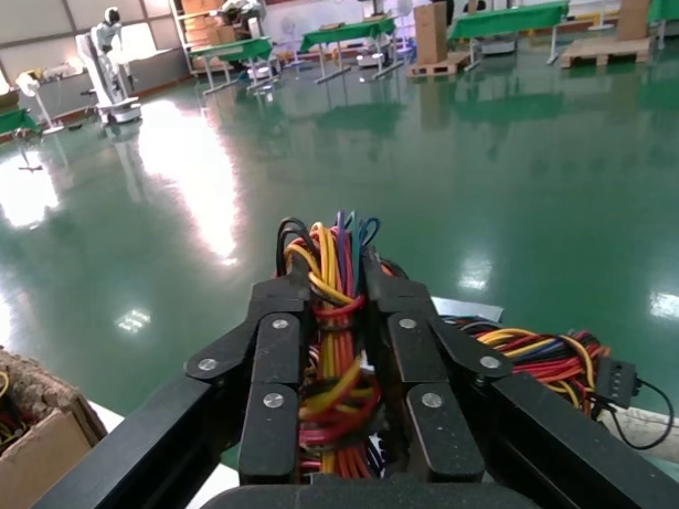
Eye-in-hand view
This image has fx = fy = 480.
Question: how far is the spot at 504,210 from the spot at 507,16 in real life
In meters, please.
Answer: 4.38 meters.

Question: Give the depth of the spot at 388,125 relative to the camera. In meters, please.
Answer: 4.87 meters.

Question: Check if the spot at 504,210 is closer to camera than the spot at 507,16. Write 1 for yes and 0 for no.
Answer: 1

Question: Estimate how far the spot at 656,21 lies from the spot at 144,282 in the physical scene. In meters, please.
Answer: 6.38 meters.

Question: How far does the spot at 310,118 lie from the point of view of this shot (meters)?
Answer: 5.53 meters.

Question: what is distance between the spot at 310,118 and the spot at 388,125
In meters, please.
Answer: 1.08 meters.

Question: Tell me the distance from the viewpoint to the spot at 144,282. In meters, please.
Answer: 2.64 meters.

